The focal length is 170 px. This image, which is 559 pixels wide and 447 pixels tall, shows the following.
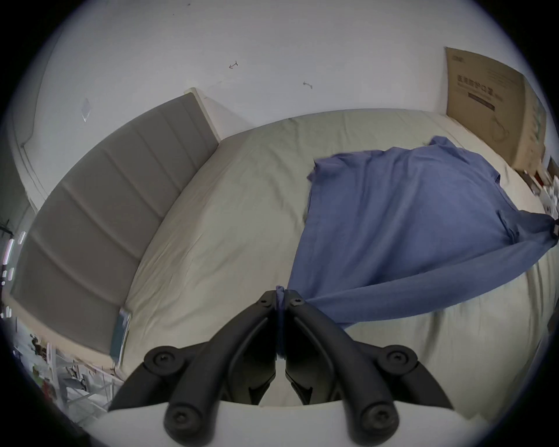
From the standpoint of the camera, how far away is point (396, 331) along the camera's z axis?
14.3 cm

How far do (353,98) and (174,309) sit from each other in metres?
1.095

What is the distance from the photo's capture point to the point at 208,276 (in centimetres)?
27.6

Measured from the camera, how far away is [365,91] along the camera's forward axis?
1.995 ft

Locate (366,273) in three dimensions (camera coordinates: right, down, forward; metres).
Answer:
(0.111, 0.064, 0.189)

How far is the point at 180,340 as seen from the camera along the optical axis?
20.2 centimetres

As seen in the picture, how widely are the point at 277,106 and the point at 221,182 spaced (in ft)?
1.942

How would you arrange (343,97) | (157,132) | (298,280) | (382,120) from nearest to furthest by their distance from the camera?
1. (298,280)
2. (157,132)
3. (382,120)
4. (343,97)

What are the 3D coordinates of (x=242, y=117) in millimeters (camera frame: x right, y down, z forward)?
(-211, -607, 803)

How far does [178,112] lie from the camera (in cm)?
53.8

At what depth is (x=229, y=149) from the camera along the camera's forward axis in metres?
0.696

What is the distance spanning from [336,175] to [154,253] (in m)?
0.502

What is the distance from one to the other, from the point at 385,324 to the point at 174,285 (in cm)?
37.1

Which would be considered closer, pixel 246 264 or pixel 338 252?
pixel 338 252

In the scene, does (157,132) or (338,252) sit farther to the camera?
(157,132)

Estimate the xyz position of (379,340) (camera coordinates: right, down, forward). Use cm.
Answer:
(12.2, 14.1, 14.5)

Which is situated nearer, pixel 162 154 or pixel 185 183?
pixel 162 154

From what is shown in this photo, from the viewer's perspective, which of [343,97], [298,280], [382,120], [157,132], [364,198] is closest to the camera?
[298,280]

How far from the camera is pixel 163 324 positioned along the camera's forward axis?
0.228m

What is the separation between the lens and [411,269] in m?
0.170

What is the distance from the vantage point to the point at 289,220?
0.306 meters

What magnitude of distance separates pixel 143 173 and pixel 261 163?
400mm

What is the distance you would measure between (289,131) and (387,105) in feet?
2.047
